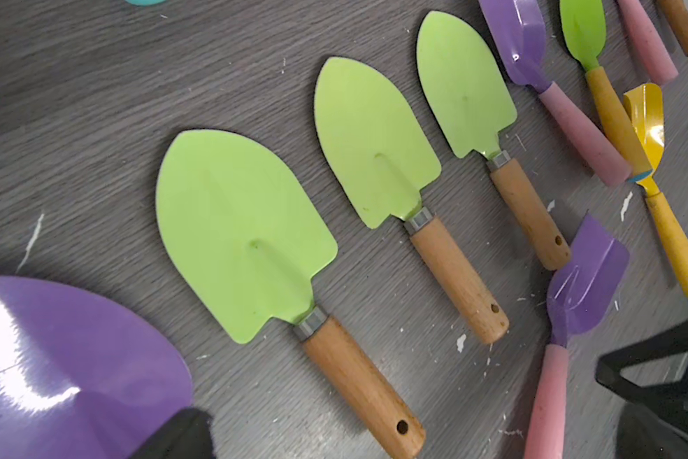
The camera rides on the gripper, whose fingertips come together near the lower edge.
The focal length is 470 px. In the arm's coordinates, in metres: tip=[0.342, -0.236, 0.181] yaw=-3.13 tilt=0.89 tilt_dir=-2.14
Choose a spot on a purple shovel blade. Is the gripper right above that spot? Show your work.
Purple shovel blade: at (65, 378)
Going straight down, the gripper lands at: (214, 353)
Offset right in the image ≈ -0.058 m
Offset up in the image ≈ -0.003 m
Image right, in the arm's axes = (cos(yaw), sin(yaw)) = (cos(-3.13), sin(-3.13)) = (-1.000, -0.012)
Image up, in the arm's axes = (-sin(yaw), cos(yaw)) = (0.012, -1.000)
Move = offset right · image right + offset up · image up = -0.058 · (-1.000, -0.012) + (-0.003) · (0.012, -1.000) = (0.058, 0.004) m
Goal = tip + move = (0.342, -0.236) + (0.058, 0.004) = (0.400, -0.232) m
Length of the move = √(0.058² + 0.004²) = 0.058 m
Lined up (within 0.02 m)? 0.058 ≥ 0.02, so no
